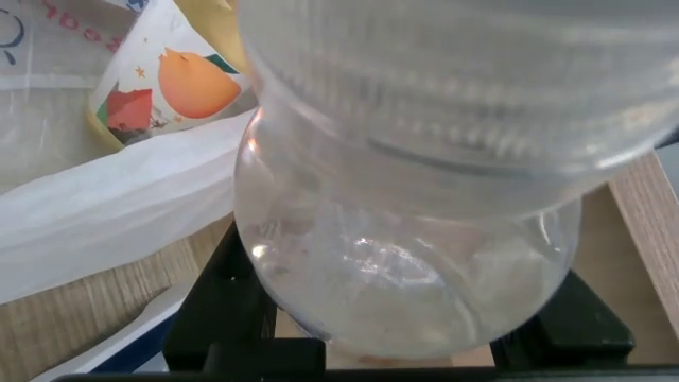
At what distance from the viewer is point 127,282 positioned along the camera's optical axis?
0.699ft

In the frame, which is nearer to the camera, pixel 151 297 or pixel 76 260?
pixel 76 260

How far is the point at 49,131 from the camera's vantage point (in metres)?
0.206

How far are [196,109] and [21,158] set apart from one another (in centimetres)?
10.2

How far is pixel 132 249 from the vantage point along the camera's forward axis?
172mm

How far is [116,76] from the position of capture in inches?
7.47

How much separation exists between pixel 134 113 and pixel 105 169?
0.079 m

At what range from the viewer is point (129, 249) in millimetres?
171

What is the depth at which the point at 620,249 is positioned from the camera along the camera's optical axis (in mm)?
216

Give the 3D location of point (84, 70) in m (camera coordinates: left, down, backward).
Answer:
(0.171, -0.080, -0.233)

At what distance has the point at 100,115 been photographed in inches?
8.47

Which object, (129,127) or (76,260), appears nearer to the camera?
(76,260)

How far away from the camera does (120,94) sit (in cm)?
19.6

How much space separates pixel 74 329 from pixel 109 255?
6.3cm

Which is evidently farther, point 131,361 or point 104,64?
point 104,64

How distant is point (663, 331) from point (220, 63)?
29.8cm

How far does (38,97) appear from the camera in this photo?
20.9 cm

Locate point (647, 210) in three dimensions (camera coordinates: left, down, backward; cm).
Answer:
(-17.8, 1.2, -19.8)

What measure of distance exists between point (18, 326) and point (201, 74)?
0.155 metres

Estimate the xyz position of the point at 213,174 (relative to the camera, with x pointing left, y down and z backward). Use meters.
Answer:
(0.066, -0.008, -0.184)

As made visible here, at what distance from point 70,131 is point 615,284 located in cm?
36.2
